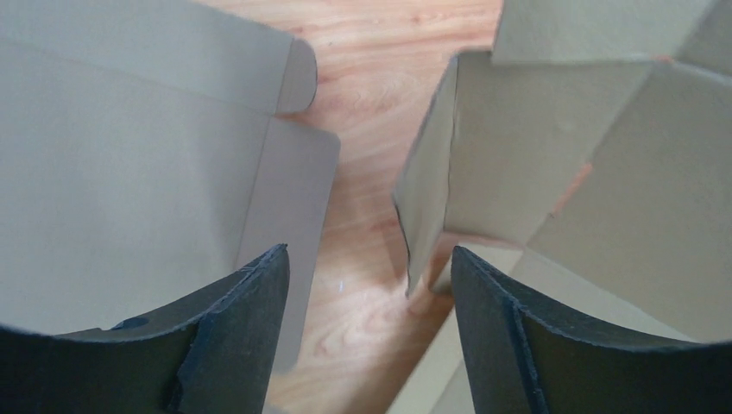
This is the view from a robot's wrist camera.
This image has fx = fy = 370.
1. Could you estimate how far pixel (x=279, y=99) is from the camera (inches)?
10.8
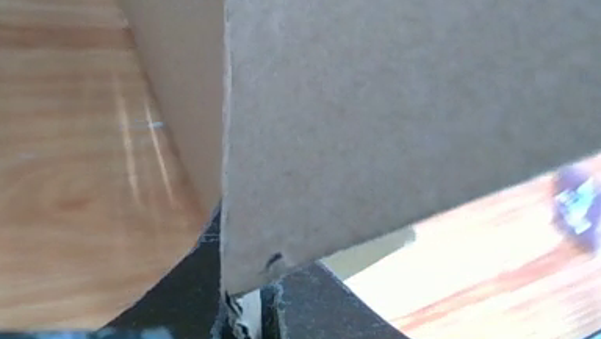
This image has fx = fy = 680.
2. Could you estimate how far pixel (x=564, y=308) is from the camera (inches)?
23.2
